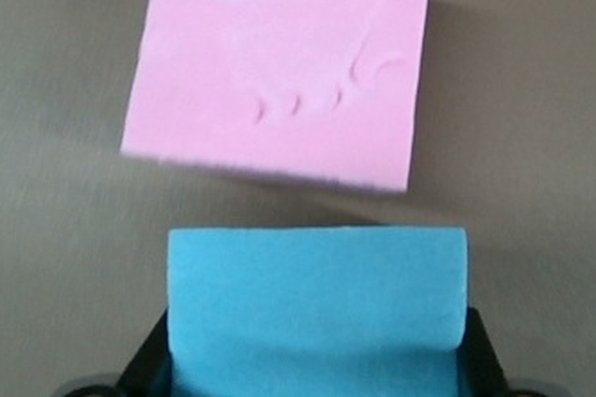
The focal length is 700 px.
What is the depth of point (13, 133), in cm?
20.0
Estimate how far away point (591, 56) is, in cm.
21.7
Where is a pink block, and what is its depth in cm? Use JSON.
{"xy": [283, 38], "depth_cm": 15.3}
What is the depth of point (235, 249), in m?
0.132
